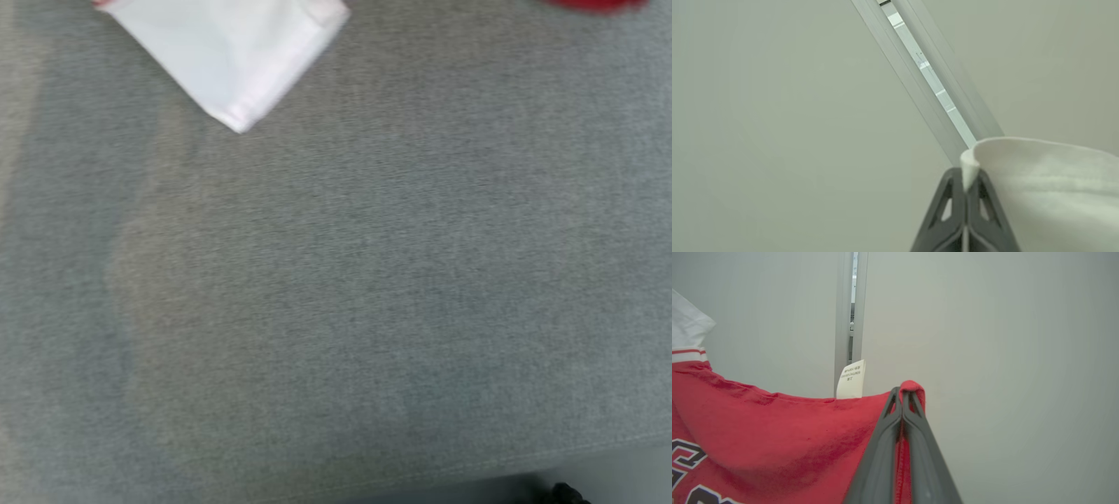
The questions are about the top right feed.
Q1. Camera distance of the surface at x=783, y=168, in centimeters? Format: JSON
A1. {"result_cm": 46.1}

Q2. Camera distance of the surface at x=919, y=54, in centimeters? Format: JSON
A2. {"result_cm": 49.3}

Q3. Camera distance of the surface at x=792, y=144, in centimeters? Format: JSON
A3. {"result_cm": 46.9}

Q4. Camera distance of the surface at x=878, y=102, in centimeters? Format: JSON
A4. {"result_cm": 48.1}

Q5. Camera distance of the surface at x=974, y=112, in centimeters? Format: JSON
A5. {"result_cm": 47.0}

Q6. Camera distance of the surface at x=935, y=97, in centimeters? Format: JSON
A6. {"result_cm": 47.8}

